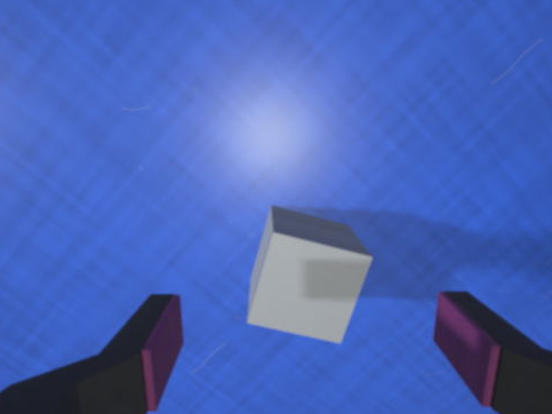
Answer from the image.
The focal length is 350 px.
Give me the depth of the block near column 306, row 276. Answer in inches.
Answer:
Approximately 4.9 in.
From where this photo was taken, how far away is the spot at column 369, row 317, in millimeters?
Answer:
172 mm or so.
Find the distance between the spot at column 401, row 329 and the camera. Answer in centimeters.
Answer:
Its depth is about 17.5 cm.
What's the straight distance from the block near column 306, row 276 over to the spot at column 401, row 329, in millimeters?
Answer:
roughly 82 mm
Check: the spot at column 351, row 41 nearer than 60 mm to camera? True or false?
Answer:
False.
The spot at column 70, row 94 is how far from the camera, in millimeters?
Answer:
It's about 141 mm away.
